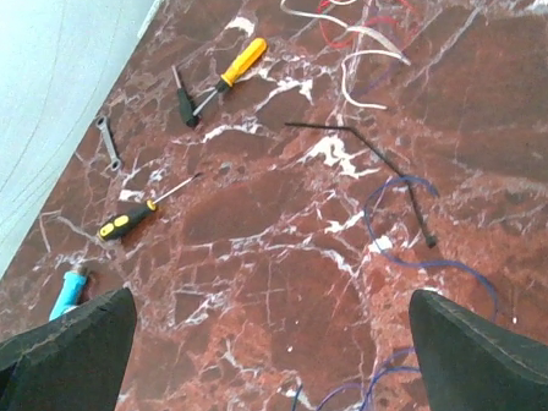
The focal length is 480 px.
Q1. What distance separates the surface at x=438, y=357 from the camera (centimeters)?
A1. 11.7 cm

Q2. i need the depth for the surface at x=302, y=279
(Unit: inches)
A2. 17.7 in

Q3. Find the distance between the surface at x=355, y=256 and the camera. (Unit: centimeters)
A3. 43.1 cm

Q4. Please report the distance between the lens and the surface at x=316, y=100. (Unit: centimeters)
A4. 54.8 cm

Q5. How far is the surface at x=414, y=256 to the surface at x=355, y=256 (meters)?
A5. 0.053 m

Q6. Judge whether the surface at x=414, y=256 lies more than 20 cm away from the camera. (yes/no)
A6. yes

